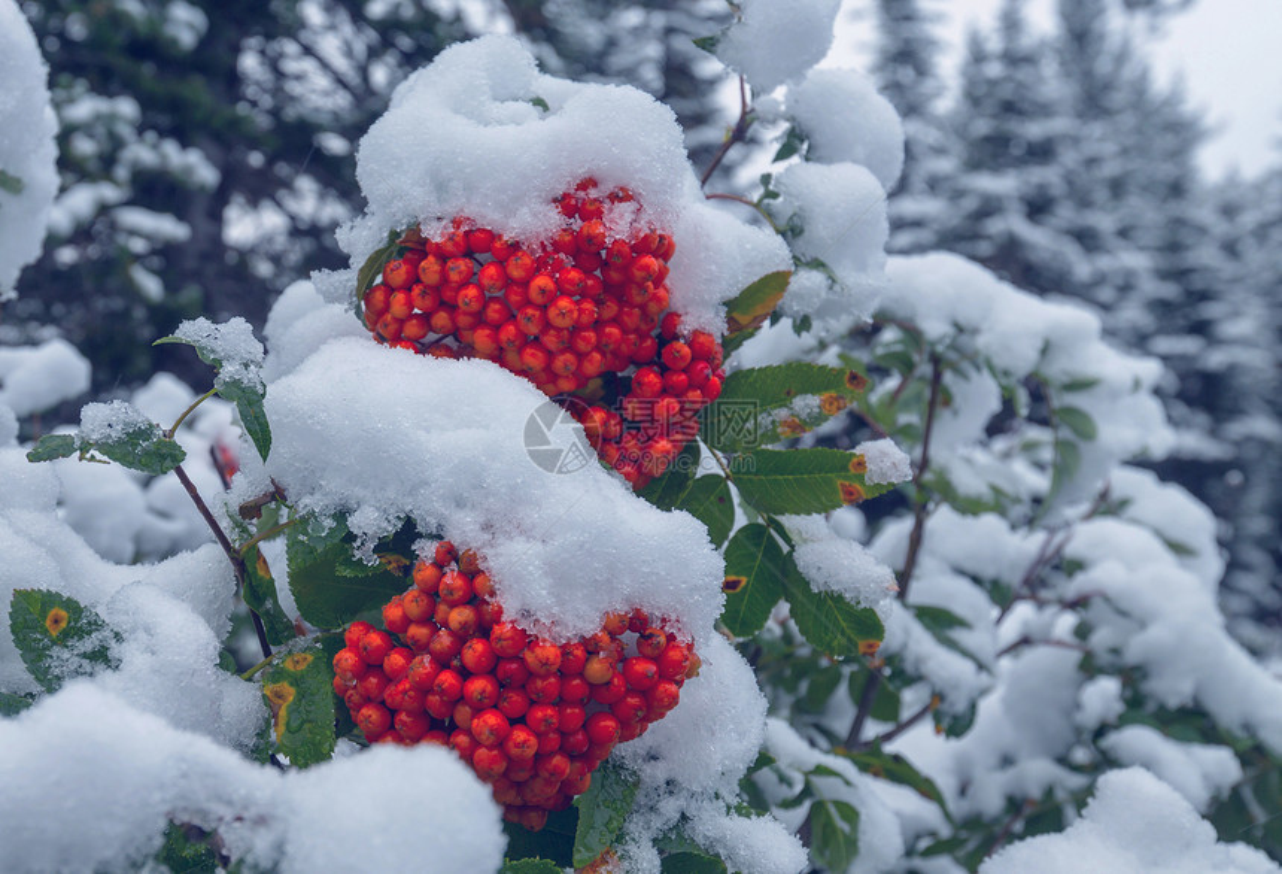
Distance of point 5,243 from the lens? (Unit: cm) about 40.3 cm
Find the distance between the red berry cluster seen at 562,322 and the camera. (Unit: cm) about 29.5 cm
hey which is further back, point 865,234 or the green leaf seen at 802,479 point 865,234
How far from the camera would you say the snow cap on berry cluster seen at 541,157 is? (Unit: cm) about 31.3 cm
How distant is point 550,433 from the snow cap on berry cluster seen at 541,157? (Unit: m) about 0.084 m
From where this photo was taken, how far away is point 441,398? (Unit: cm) about 29.6 cm
